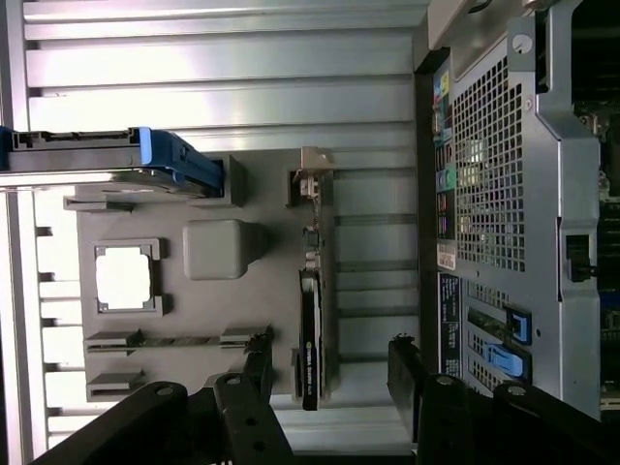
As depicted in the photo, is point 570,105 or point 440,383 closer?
point 440,383

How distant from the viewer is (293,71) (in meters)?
0.322

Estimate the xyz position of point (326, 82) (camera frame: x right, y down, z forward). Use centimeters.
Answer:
(1.5, -13.1, 32.1)

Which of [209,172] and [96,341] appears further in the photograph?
[96,341]

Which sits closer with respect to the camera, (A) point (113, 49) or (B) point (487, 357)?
(B) point (487, 357)

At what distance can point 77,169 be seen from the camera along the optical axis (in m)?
0.171

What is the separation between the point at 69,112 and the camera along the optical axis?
12.91 inches

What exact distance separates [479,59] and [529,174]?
9.1 centimetres

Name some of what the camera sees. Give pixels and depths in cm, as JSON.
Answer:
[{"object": "narrow green ram stick", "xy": [174, 340], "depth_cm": 31.4}, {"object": "ribbed metal worktop", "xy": [224, 86], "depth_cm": 32.4}, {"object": "square cpu", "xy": [124, 278], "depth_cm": 30.7}, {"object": "grey tray", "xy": [198, 316], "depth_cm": 32.3}, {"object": "hard drive", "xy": [107, 160], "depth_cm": 17.1}, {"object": "open computer case", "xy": [523, 194], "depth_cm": 18.3}]

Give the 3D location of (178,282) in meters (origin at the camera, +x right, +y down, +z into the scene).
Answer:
(-0.110, 0.038, 0.322)

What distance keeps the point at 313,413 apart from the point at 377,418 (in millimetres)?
56

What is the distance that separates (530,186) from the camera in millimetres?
177

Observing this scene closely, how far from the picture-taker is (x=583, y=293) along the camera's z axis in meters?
0.158

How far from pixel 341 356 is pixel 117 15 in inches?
13.84

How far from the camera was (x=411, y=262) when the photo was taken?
1.068 ft

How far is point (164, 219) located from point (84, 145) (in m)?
0.153

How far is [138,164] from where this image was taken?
0.172m

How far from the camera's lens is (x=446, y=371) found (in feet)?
1.024
